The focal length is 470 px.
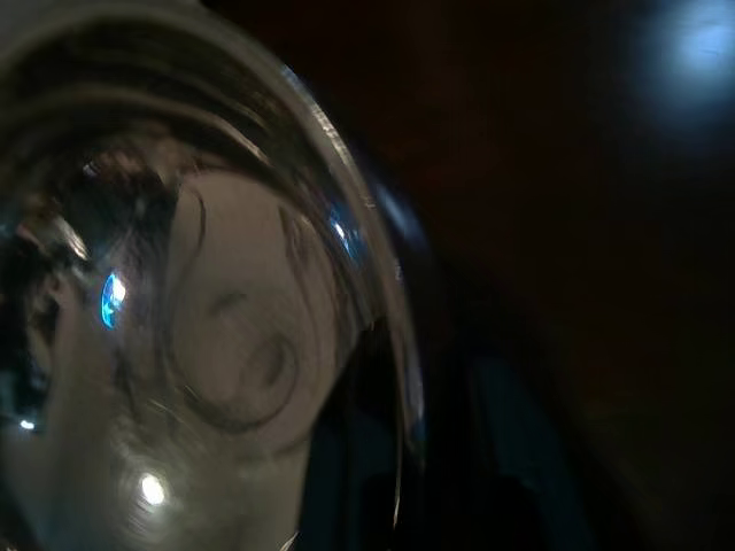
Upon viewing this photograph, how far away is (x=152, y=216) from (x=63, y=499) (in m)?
0.097

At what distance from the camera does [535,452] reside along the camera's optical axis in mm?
67

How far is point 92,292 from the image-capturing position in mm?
159

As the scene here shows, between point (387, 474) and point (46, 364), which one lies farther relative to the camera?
point (46, 364)

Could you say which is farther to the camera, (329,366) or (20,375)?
(20,375)

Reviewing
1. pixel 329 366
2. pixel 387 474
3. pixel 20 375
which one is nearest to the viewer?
pixel 387 474

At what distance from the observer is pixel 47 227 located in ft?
0.522

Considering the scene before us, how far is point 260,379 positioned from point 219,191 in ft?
0.189

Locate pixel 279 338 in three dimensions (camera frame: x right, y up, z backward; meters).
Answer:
(-0.025, -0.019, -0.131)

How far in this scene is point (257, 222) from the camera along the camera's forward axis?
13.6 cm

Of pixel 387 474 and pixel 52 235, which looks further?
pixel 52 235

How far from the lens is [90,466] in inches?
6.00

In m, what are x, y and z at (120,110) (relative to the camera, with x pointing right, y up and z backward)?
(-0.073, 0.047, -0.136)

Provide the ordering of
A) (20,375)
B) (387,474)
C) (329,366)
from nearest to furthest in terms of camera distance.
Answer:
(387,474) → (329,366) → (20,375)

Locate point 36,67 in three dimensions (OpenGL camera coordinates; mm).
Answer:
(-90, 55, -126)

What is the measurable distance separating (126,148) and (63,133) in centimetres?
1.9

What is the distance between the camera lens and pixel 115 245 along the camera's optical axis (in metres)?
0.157

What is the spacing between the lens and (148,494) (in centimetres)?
14.3

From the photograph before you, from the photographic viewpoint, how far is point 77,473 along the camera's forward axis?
0.502 feet

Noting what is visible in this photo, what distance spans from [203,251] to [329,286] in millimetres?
48

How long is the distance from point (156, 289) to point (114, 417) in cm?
4.5

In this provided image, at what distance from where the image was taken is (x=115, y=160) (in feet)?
0.488

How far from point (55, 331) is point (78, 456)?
43 mm
